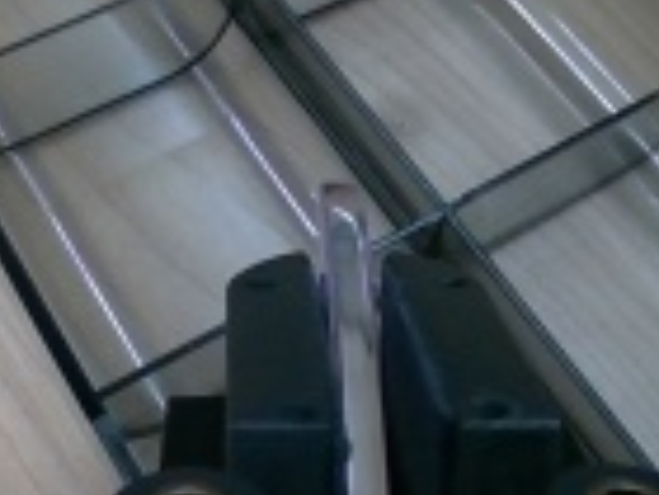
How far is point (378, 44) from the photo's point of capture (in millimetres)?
199

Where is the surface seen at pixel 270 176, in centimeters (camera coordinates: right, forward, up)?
(-1.1, 18.2, 1.2)

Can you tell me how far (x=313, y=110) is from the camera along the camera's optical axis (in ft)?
0.610

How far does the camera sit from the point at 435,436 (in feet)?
0.250

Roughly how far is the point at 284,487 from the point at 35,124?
120 mm

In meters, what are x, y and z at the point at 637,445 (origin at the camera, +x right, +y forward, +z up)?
(0.048, 0.165, -0.031)

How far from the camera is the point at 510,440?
74 millimetres

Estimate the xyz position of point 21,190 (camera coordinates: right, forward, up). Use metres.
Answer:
(-0.054, 0.176, 0.010)

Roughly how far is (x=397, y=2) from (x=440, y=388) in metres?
0.139

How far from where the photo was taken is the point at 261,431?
0.074 meters

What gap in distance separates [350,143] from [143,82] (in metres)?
0.040

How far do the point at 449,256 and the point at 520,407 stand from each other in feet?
0.301

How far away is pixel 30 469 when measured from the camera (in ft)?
0.504

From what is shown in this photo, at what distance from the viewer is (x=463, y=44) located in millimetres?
201

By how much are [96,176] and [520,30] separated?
0.087 metres

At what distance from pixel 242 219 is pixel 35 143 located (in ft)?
0.131

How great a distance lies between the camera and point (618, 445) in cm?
16.3

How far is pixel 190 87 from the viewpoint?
7.43 inches
